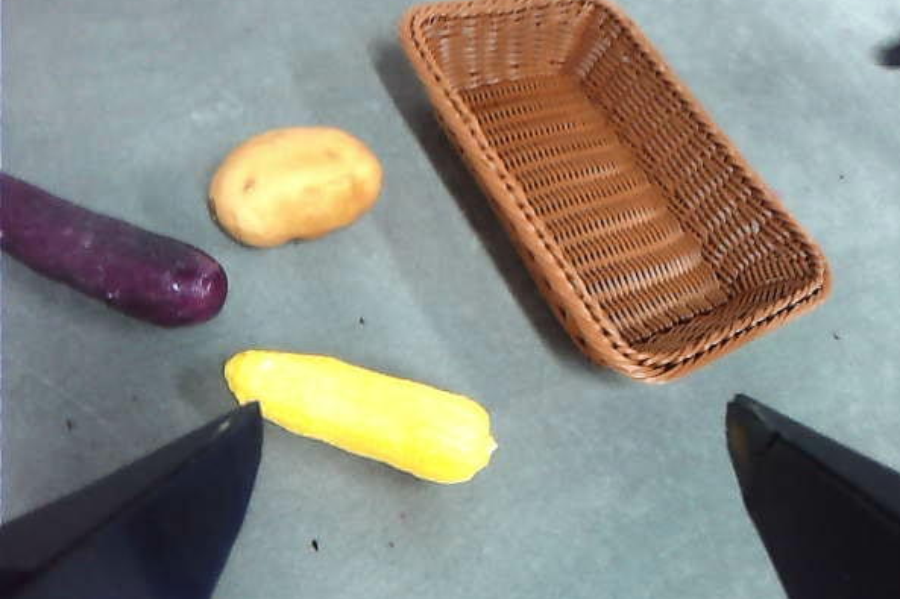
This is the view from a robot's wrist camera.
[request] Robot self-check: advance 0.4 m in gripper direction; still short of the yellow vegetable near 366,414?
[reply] no
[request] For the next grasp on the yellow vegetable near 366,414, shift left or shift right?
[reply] left
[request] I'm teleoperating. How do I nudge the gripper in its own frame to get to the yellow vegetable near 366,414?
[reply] 0.061 m left, 0.099 m down and 0.165 m forward
